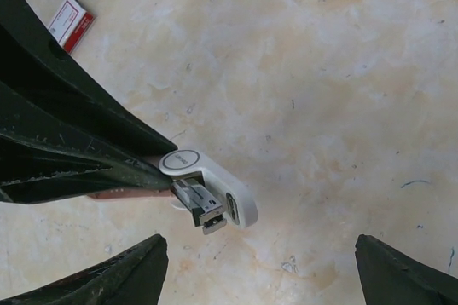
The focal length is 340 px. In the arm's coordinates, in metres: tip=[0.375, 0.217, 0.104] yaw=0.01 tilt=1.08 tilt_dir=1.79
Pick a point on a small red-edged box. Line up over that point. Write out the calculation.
Small red-edged box: at (72, 21)
Spot straight below the gripper: (311, 247)
Gap right in the picture ~ -0.240 m
Gap up in the picture ~ 0.225 m
Picture right, in the arm's axes = (cos(yaw), sin(yaw)) = (cos(0.01), sin(0.01)) = (1.000, 0.010)
Picture up, in the arm's axes = (-sin(yaw), cos(yaw)) = (-0.010, 1.000)
Move = gap right * picture right + gap up * picture up = -0.240 * (1.000, 0.010) + 0.225 * (-0.010, 1.000) = (-0.242, 0.223) m
New position = tip + move = (0.375, 0.217) + (-0.242, 0.223) = (0.133, 0.440) m
Length of the move = sqrt((-0.242)**2 + 0.223**2) = 0.329 m
Lined up before the move (within 0.02 m)? 0.329 >= 0.02, so no
